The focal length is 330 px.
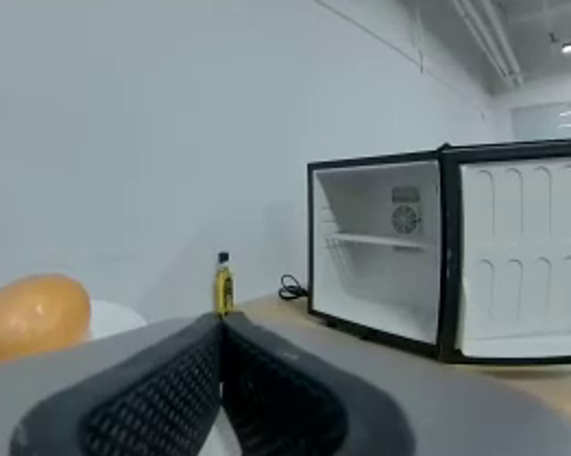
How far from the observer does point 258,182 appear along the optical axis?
1.175 metres

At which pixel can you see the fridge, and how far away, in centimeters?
[458, 241], 63.8 centimeters

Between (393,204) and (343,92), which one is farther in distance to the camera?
(343,92)

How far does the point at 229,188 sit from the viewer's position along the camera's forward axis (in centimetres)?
108.4

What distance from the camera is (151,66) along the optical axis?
82.3cm

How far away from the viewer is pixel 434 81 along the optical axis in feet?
8.493

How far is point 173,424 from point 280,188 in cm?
118.8

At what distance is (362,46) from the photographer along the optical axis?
170.3cm

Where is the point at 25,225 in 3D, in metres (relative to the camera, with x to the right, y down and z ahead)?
(-0.604, 0.024, 0.639)

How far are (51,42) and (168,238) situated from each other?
0.636 metres

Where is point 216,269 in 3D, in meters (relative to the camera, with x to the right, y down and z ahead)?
(-0.219, 0.139, 1.074)

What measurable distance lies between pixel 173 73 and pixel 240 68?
0.937 feet

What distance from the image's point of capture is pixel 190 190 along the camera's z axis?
3.195 ft

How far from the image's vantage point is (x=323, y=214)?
973 millimetres

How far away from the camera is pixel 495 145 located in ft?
1.965

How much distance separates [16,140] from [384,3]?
2.322 metres

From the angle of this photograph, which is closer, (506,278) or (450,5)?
(506,278)

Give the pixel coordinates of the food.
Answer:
(31, 315)

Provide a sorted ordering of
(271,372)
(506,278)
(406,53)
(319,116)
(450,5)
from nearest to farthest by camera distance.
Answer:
(271,372)
(506,278)
(319,116)
(406,53)
(450,5)
